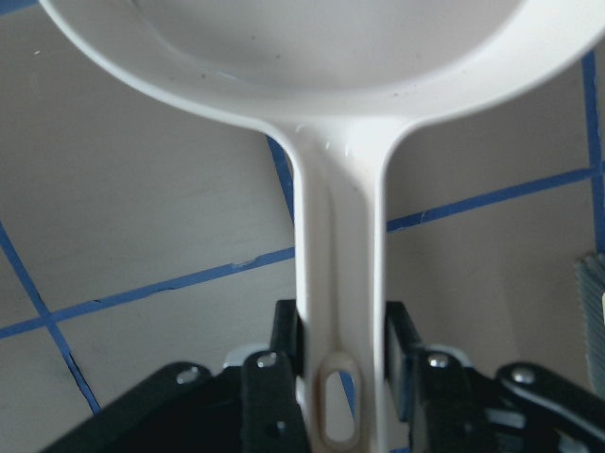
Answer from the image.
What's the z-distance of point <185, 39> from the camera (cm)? 17.9cm.
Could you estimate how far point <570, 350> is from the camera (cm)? 38.3cm.
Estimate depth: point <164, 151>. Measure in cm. 32.5cm.
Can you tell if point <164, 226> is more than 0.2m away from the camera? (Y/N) Y.
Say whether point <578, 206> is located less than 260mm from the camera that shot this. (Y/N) N.
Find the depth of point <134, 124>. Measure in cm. 31.8cm.
